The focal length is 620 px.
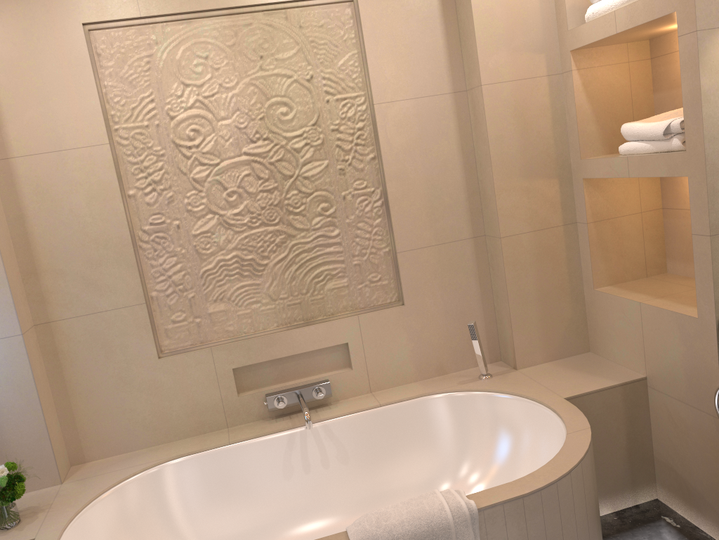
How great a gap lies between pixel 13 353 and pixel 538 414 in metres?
1.99

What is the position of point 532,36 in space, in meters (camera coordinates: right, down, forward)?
(0.72, -0.97, 2.59)

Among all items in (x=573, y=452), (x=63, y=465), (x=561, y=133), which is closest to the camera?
(x=573, y=452)

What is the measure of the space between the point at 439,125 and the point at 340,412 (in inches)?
51.2

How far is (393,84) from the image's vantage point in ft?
8.63

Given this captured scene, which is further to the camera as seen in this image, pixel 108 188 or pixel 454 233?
pixel 454 233

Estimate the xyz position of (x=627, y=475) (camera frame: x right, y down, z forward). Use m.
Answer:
(1.09, 0.83, 2.52)

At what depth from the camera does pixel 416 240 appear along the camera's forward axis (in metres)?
2.75

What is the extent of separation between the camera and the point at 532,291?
2742 millimetres

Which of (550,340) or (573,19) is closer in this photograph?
(573,19)

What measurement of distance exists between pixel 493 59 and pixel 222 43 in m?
1.10

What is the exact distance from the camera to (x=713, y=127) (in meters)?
1.97

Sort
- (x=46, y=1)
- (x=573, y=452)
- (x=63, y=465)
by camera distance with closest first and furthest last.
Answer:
1. (x=573, y=452)
2. (x=46, y=1)
3. (x=63, y=465)

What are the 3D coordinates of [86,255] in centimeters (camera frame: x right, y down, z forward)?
(-107, -6, 244)

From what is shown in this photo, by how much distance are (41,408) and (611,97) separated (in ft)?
8.50

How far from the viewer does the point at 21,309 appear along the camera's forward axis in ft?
7.63

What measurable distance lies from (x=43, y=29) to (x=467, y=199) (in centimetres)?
181

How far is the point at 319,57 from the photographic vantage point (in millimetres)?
2570

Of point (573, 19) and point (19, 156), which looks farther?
point (573, 19)

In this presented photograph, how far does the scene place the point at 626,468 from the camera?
8.27 ft

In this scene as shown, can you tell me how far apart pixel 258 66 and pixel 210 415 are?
1.46 metres

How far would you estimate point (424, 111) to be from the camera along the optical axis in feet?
8.78

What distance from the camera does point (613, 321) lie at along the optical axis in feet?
8.63
